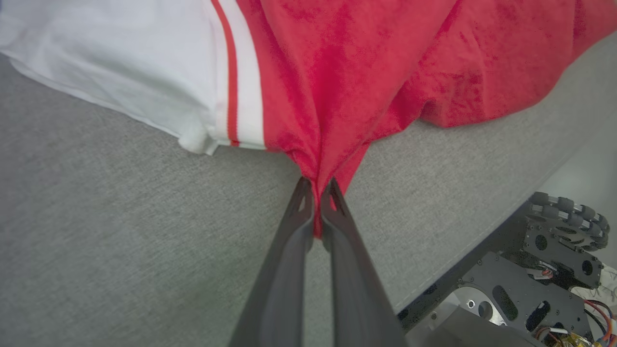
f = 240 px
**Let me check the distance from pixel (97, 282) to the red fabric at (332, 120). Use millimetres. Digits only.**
138

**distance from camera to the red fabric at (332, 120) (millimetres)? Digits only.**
120

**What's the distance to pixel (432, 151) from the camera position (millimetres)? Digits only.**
149

